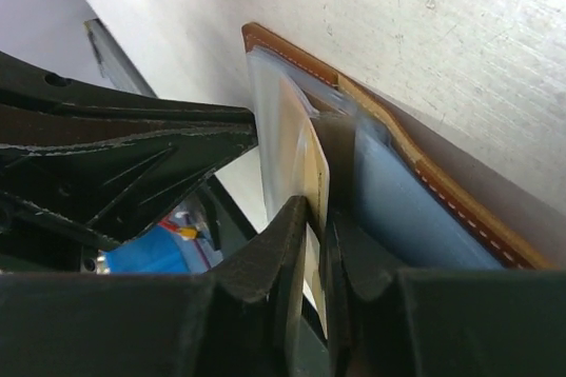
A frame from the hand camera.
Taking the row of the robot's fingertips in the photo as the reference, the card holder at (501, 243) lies below it.
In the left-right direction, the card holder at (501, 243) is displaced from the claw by 0.044 m right.
